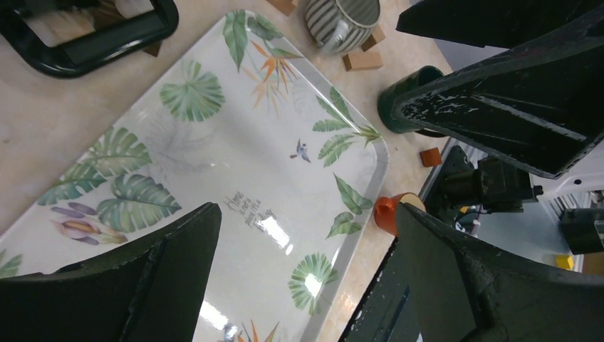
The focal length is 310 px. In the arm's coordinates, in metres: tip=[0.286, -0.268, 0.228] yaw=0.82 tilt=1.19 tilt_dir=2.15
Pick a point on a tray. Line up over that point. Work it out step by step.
Tray: pixel (242, 135)
Going straight down, the gripper lands at: (205, 232)
Offset right in the image ~ 0.032 m
Offset up in the image ~ 0.114 m
Image right, in the arm's axes = (cos(yaw), sin(yaw)) = (cos(0.82), sin(0.82)) = (0.682, 0.731)
Image up, in the arm's axes = (-sin(yaw), cos(yaw)) = (-0.731, 0.682)
Move = offset right * image right + offset up * image up = 0.032 * (0.682, 0.731) + 0.114 * (-0.731, 0.682) = (-0.062, 0.101) m
Target = tip + move = (0.286, -0.268) + (-0.062, 0.101) = (0.224, -0.167) m
Distance to move = sqrt((-0.062)**2 + 0.101**2) = 0.119 m
Already lined up (within 0.02 m)? 0.119 >= 0.02, so no
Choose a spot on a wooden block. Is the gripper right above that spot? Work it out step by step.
Wooden block: pixel (359, 60)
Going straight down, the gripper lands at: (205, 232)
Offset right in the image ~ 0.213 m
Offset up in the image ~ 0.274 m
Image right, in the arm's axes = (cos(yaw), sin(yaw)) = (cos(0.82), sin(0.82)) = (0.682, 0.731)
Image up, in the arm's axes = (-sin(yaw), cos(yaw)) = (-0.731, 0.682)
Move = offset right * image right + offset up * image up = 0.213 * (0.682, 0.731) + 0.274 * (-0.731, 0.682) = (-0.055, 0.343) m
Target = tip + move = (0.286, -0.268) + (-0.055, 0.343) = (0.231, 0.075) m
Distance to move = sqrt((-0.055)**2 + 0.343**2) = 0.347 m
Lined up (within 0.02 m)? 0.347 >= 0.02, so no
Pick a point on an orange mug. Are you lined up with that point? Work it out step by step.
Orange mug: pixel (384, 209)
Going straight down, the gripper lands at: (205, 232)
Offset right in the image ~ 0.238 m
Offset up in the image ~ 0.038 m
Image right, in the arm's axes = (cos(yaw), sin(yaw)) = (cos(0.82), sin(0.82)) = (0.682, 0.731)
Image up, in the arm's axes = (-sin(yaw), cos(yaw)) = (-0.731, 0.682)
Move = offset right * image right + offset up * image up = 0.238 * (0.682, 0.731) + 0.038 * (-0.731, 0.682) = (0.135, 0.200) m
Target = tip + move = (0.286, -0.268) + (0.135, 0.200) = (0.421, -0.068) m
Distance to move = sqrt(0.135**2 + 0.200**2) = 0.241 m
Lined up (within 0.02 m)? 0.241 >= 0.02, so no
